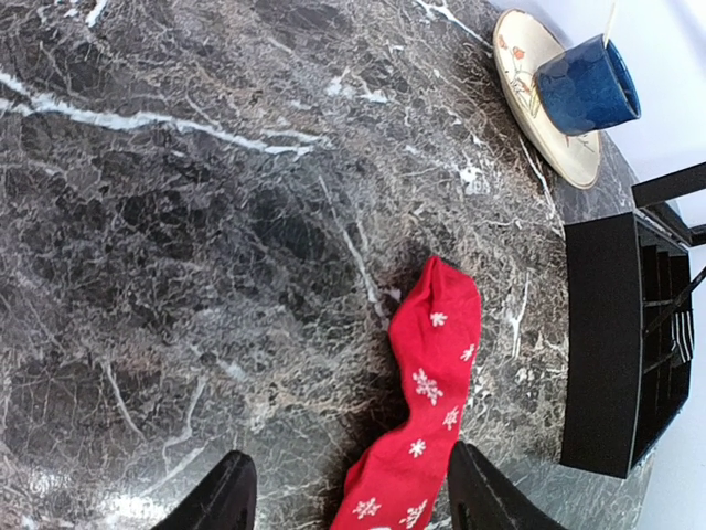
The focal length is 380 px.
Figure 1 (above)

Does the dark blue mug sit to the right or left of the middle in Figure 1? right
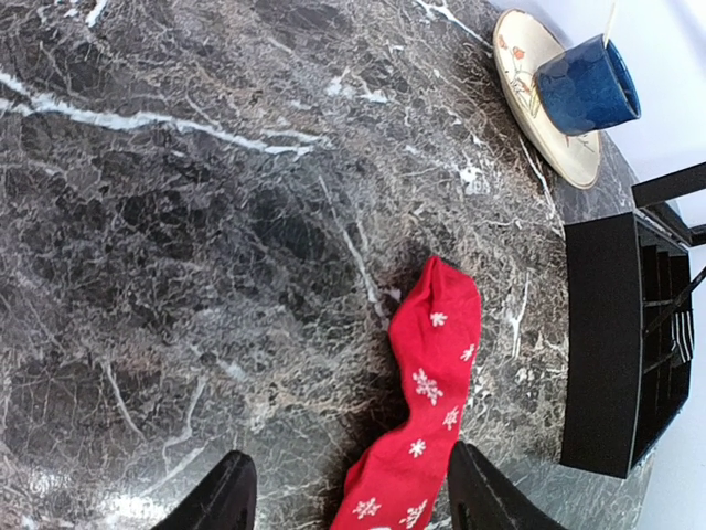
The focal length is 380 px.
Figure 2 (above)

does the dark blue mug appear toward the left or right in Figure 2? right
